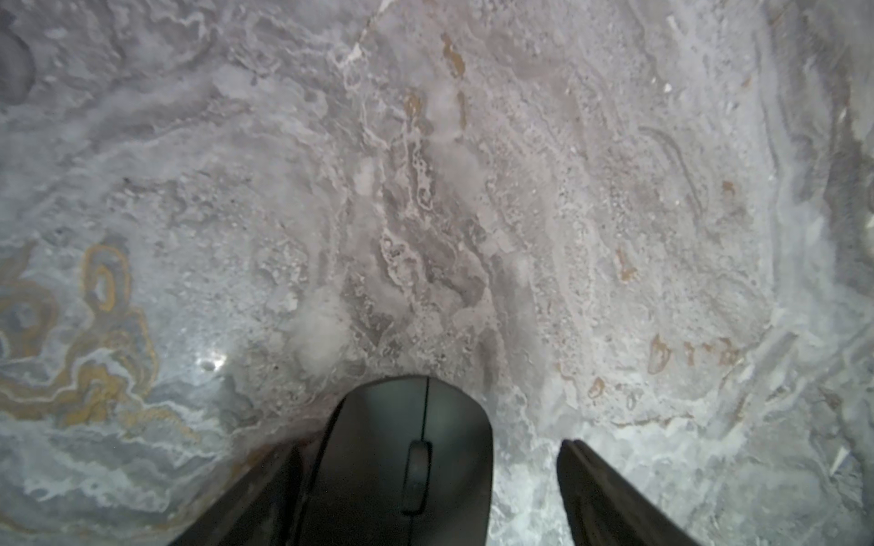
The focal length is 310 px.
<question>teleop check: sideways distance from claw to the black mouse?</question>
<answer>Should be 0.8 centimetres to the left.</answer>
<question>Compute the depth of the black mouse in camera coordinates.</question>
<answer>Roughly 8.7 centimetres from the viewpoint.</answer>
